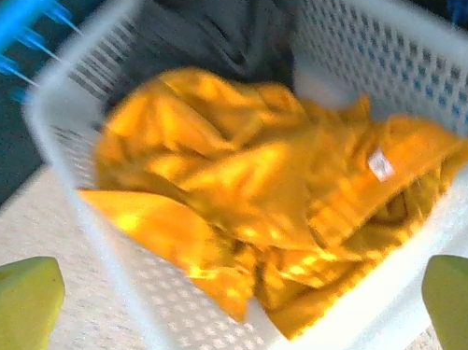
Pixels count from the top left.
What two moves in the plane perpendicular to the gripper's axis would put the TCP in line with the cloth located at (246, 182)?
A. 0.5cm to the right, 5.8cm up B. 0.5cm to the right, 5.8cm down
B. 0.5cm to the right, 5.8cm down

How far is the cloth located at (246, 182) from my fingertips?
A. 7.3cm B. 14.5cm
B. 14.5cm

